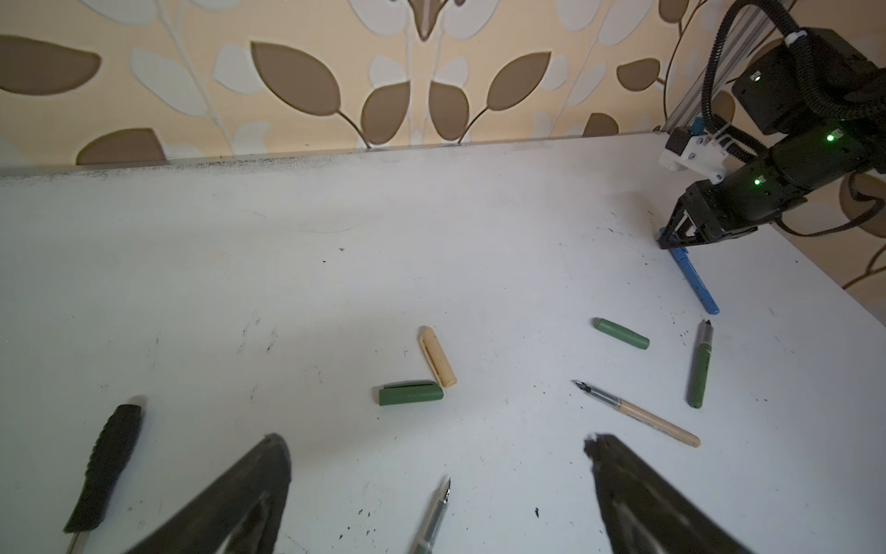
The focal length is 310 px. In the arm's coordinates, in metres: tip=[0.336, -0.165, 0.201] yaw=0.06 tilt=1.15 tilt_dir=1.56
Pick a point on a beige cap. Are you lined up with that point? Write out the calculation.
Beige cap: pixel (437, 357)
Where the gripper would land if lowered vertically: (400, 509)
Offset right in the image ~ 0.026 m
Offset up in the image ~ 0.114 m
Image right, in the arm's axes = (cos(yaw), sin(yaw)) = (cos(0.06), sin(0.06)) = (0.998, 0.060)
Image up, in the arm's axes = (-sin(yaw), cos(yaw)) = (-0.060, 0.998)
Move = offset right * image right + offset up * image up = 0.026 * (0.998, 0.060) + 0.114 * (-0.060, 0.998) = (0.019, 0.115) m
Target = tip + move = (0.336, -0.165) + (0.019, 0.115) = (0.355, -0.050) m
Distance to move = sqrt(0.019**2 + 0.115**2) = 0.117 m
Lined up (within 0.02 m)? 0.117 >= 0.02, so no
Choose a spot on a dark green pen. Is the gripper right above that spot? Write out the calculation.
Dark green pen: pixel (434, 514)
Where the gripper would land if lowered vertically: (400, 509)
Offset right in the image ~ 0.026 m
Offset up in the image ~ -0.003 m
Image right, in the arm's axes = (cos(yaw), sin(yaw)) = (cos(0.06), sin(0.06)) = (0.998, 0.060)
Image up, in the arm's axes = (-sin(yaw), cos(yaw)) = (-0.060, 0.998)
Move = offset right * image right + offset up * image up = 0.026 * (0.998, 0.060) + (-0.003) * (-0.060, 0.998) = (0.026, -0.001) m
Target = tip + move = (0.336, -0.165) + (0.026, -0.001) = (0.362, -0.166) m
Distance to move = sqrt(0.026**2 + (-0.001)**2) = 0.026 m
Lined up (within 0.02 m)? 0.026 >= 0.02, so no
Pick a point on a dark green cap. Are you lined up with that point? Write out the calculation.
Dark green cap: pixel (410, 394)
Where the gripper would land if lowered vertically: (400, 509)
Offset right in the image ~ 0.002 m
Offset up in the image ~ 0.079 m
Image right, in the arm's axes = (cos(yaw), sin(yaw)) = (cos(0.06), sin(0.06)) = (0.998, 0.060)
Image up, in the arm's axes = (-sin(yaw), cos(yaw)) = (-0.060, 0.998)
Move = offset right * image right + offset up * image up = 0.002 * (0.998, 0.060) + 0.079 * (-0.060, 0.998) = (-0.003, 0.079) m
Target = tip + move = (0.336, -0.165) + (-0.003, 0.079) = (0.333, -0.086) m
Distance to move = sqrt((-0.003)**2 + 0.079**2) = 0.079 m
Lined up (within 0.02 m)? 0.079 >= 0.02, so no
